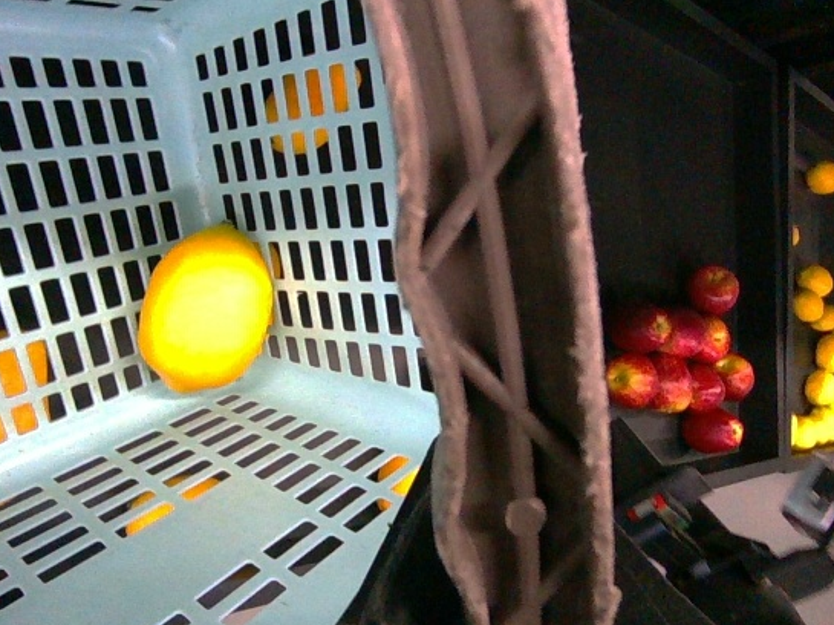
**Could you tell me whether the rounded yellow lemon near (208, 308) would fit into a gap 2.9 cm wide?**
nope

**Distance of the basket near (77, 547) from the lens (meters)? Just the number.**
0.235

